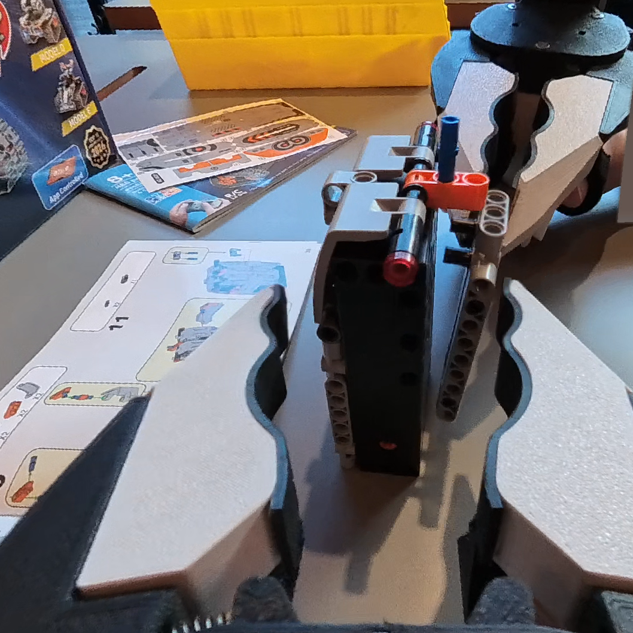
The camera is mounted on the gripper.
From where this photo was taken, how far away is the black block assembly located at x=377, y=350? 0.141 meters
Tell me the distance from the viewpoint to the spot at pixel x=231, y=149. 0.430 meters
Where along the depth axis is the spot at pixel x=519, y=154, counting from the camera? 0.228 meters
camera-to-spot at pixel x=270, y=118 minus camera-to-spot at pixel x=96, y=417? 0.248 meters
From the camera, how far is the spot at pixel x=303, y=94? 0.520 meters
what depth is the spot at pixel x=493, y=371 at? 0.216 meters
